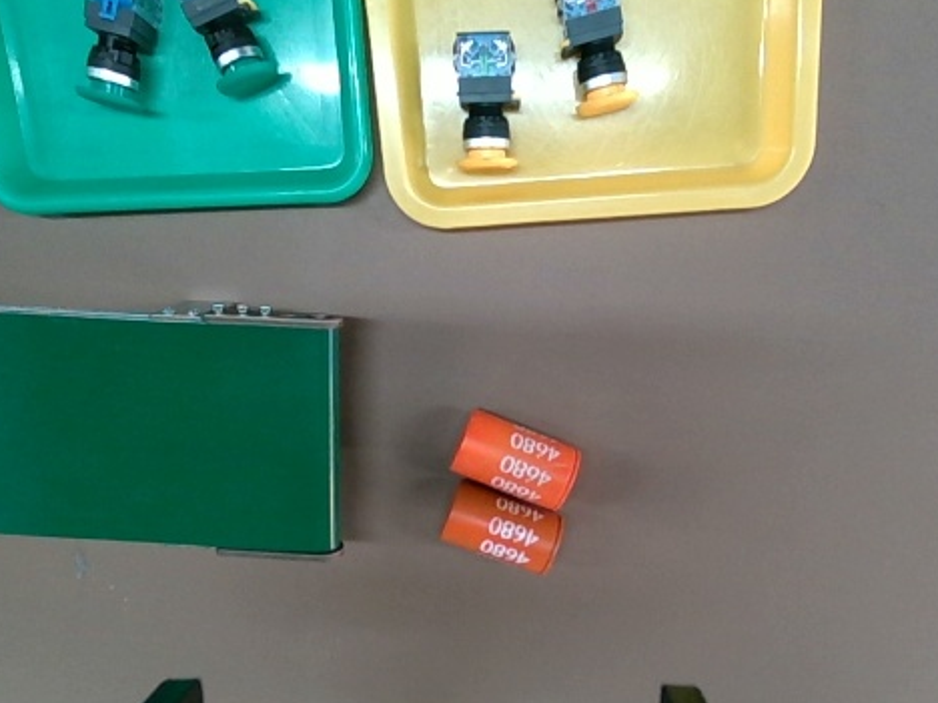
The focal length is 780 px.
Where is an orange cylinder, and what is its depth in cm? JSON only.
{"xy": [506, 457], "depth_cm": 52.1}
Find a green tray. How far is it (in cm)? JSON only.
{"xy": [55, 153], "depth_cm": 51.0}
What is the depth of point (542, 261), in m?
0.524
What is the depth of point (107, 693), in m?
0.632
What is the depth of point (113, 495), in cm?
50.5
